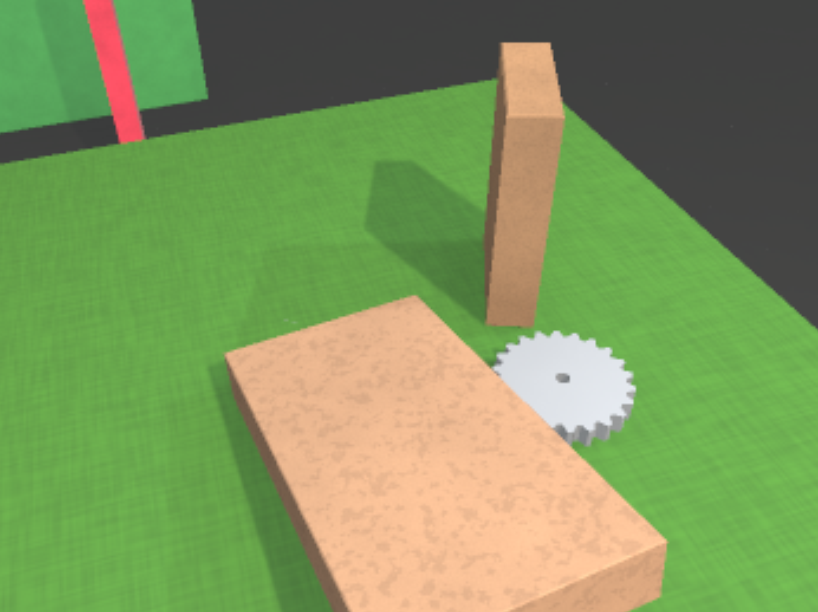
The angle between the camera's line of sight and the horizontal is 41 deg.
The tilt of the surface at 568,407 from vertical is 90 deg.
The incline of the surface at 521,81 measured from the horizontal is 0 deg.
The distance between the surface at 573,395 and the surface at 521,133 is 94 mm.
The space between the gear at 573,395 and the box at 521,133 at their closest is 10 mm.
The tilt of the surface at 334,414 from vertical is 79 deg.
